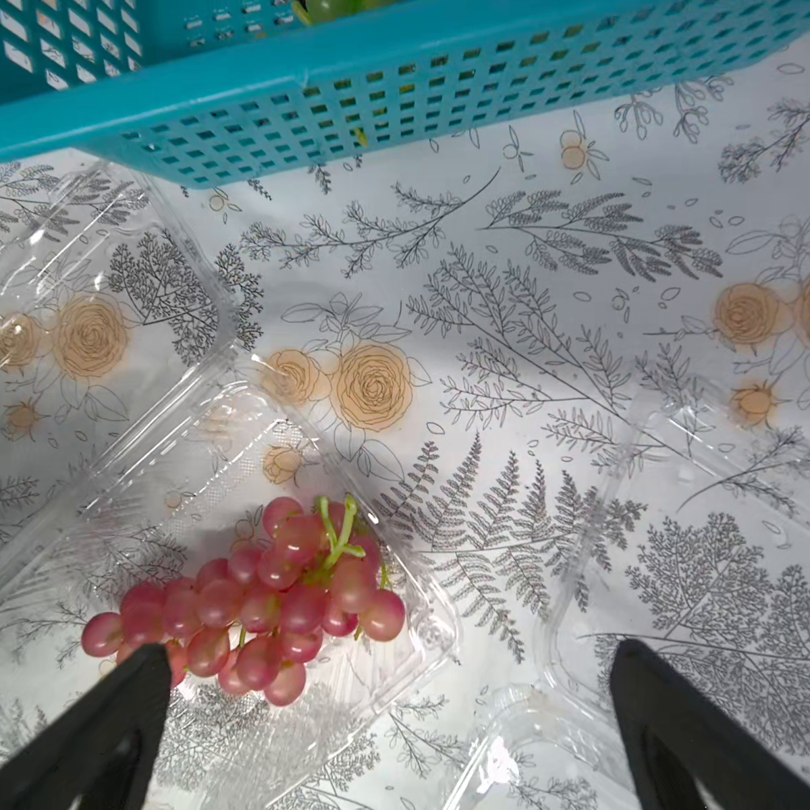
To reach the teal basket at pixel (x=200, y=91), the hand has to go left.
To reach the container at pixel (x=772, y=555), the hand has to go right.
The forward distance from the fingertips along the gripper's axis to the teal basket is 8.4 centimeters.
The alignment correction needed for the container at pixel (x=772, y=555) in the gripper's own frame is 17.7 centimeters right and 6.1 centimeters down.
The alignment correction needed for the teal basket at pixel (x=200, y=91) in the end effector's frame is 5.2 centimeters left and 10.5 centimeters up.
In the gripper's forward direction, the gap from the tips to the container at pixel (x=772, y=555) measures 9.7 centimeters.
